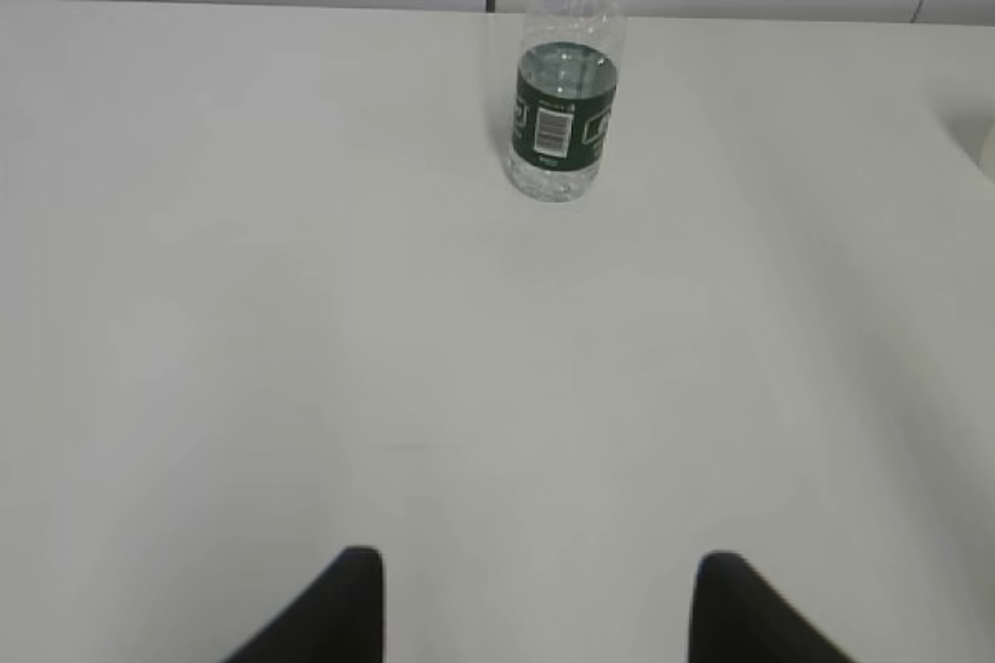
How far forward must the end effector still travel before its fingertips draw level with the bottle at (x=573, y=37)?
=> It's 0.404 m.
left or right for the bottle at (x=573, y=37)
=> Easy: right.
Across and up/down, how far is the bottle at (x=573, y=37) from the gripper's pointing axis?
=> You'd move 0.019 m to the right and 0.083 m up.
